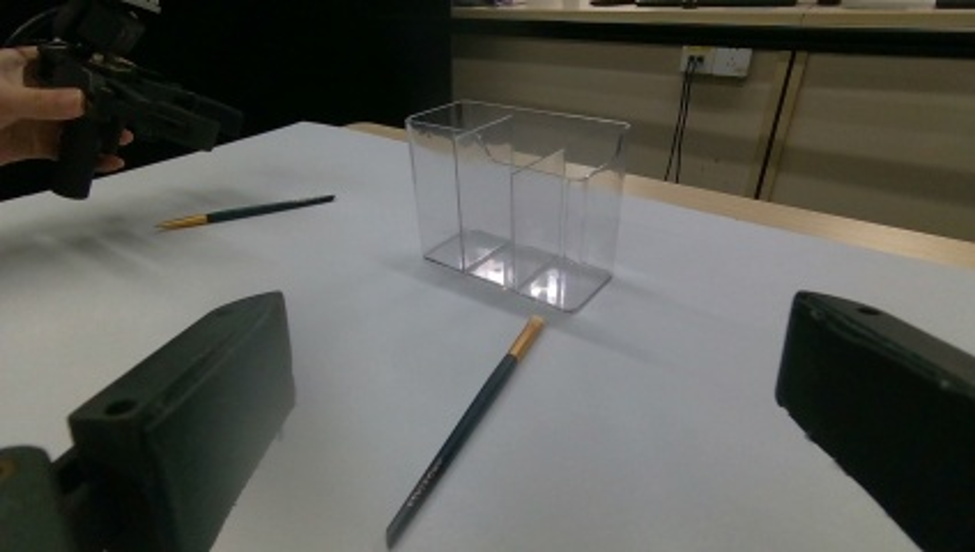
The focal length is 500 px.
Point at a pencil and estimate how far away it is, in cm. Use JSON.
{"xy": [495, 382], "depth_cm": 24.6}
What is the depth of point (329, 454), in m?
0.218
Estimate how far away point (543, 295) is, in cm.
30.5
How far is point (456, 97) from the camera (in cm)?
190.4
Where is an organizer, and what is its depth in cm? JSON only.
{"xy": [518, 169], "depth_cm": 27.4}
